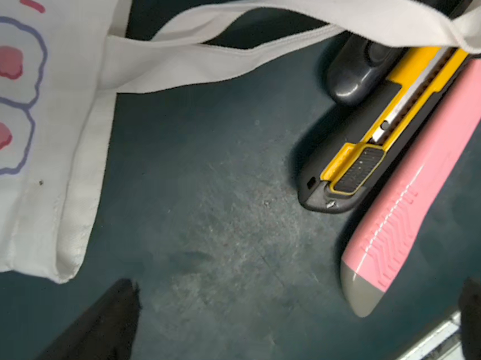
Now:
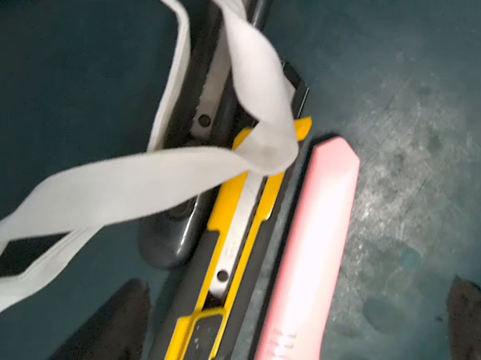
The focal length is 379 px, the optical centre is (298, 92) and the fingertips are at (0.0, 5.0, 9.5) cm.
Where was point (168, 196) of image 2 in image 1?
[393, 34]
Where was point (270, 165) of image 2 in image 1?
[475, 44]
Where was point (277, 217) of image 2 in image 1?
[435, 97]
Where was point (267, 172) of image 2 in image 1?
[466, 49]
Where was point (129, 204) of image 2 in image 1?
[369, 25]
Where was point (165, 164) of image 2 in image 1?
[402, 7]
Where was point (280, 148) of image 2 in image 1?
out of view
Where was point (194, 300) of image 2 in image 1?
[363, 132]
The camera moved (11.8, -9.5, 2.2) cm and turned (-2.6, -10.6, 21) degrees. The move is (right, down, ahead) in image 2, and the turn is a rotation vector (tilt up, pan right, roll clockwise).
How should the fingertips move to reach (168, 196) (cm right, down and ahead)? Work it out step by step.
Match in image 1: (393, 34)
Lens distortion: small
Corrected for the turn = (393, 34) rotated by (2.6, 10.6, -21) degrees = (439, -33)
Disparity in x = 439 - 168 = 271 px
Pixels from centre = 439 - 298 = 141 px
Depth = (focal length * move right - pixels from centre * move ahead) / disparity = (379 * 11.8 - 141 * 2.2) / 271 = (4472.2 - 310.2) / 271 = 4162 / 271 = 15.4 cm
Right of the camera: about -5.3 cm
Down from the camera: about 4.0 cm
From the fingertips = (right, down, depth) - fingertips = (-5.3, 4.0, 15.4) - (0.0, 5.0, 9.5) = (-5.3, -1.0, 5.9) cm
Between the fingers? no
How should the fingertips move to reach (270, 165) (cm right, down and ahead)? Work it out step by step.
Match in image 1: (475, 44)
Lens distortion: small
Corrected for the turn = (475, 44) rotated by (2.6, 10.6, -21) degrees = (533, -61)
Disparity in x = 533 - 270 = 263 px
Pixels from centre = 533 - 298 = 235 px
Depth = (focal length * move right - pixels from centre * move ahead) / disparity = (379 * 11.8 - 235 * 2.2) / 263 = (4472.2 - 517) / 263 = 3955.2 / 263 = 15.0 cm
Right of the camera: about -1.1 cm
Down from the camera: about 2.7 cm
From the fingertips = (right, down, depth) - fingertips = (-1.1, 2.7, 15.0) - (0.0, 5.0, 9.5) = (-1.1, -2.3, 5.5) cm
Between the fingers? no
